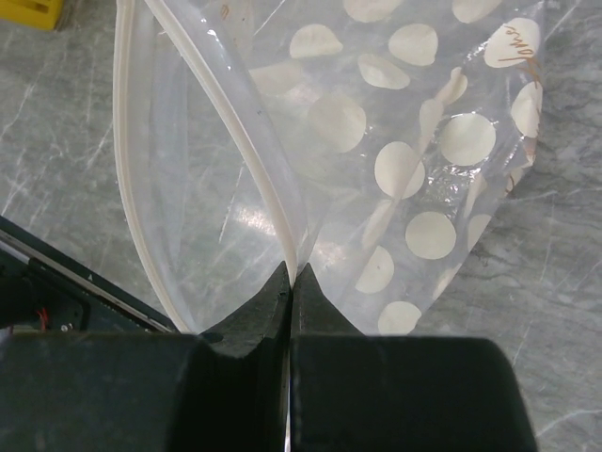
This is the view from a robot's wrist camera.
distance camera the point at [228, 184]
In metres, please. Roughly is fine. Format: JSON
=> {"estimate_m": 0.37}
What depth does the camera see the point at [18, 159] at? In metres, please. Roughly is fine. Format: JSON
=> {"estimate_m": 0.47}
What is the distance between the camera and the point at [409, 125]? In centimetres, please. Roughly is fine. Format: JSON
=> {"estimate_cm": 29}
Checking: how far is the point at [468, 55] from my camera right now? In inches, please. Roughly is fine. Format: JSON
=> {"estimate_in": 11}
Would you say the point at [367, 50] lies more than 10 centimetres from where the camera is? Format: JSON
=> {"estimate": true}
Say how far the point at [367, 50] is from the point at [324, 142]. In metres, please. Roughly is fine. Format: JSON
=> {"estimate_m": 0.08}
